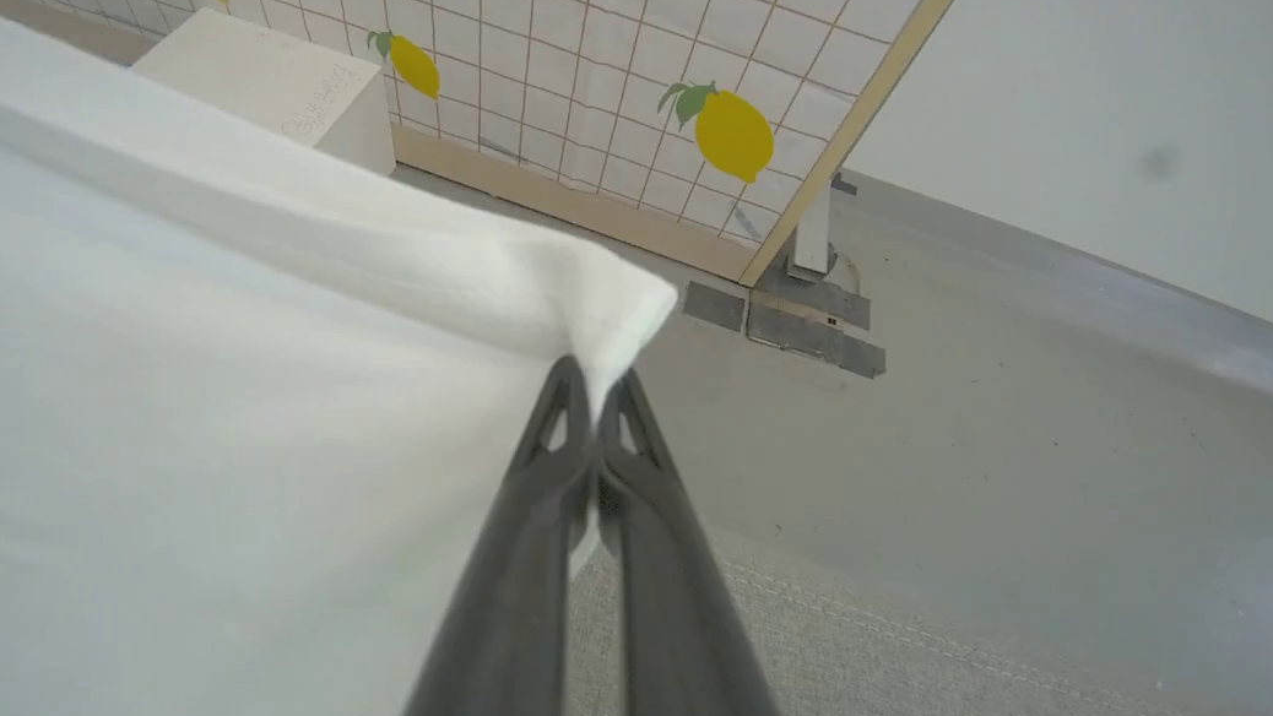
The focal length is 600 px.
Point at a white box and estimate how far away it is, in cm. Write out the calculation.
Location: (304, 90)
Opposite edges: (168, 37), (390, 124)
Apparent size = √((390 - 168)² + (124 - 37)²) = 238 px
True size ≈ 24.6 cm
Depth = focal length × true size / apparent size = 600 × 24.6 / 238 = 62.0 cm
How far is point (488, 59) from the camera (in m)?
0.597
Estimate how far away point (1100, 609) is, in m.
0.582
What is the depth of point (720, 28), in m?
0.496
